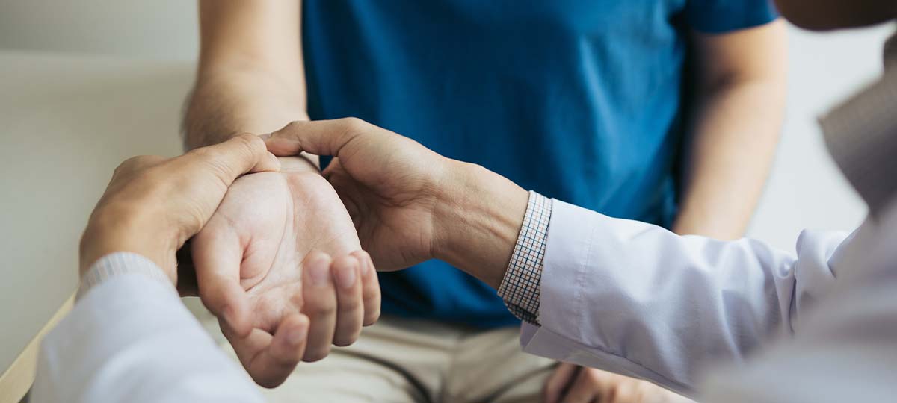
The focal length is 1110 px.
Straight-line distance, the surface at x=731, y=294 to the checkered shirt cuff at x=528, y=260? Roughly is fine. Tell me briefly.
Estimated: 150 mm.
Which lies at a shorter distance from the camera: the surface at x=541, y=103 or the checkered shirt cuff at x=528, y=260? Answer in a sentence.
That would be the checkered shirt cuff at x=528, y=260.
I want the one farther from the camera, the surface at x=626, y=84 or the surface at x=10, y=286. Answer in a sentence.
The surface at x=626, y=84 is the farther one.
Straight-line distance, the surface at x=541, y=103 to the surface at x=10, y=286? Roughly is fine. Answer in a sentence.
They're about 468 mm apart.
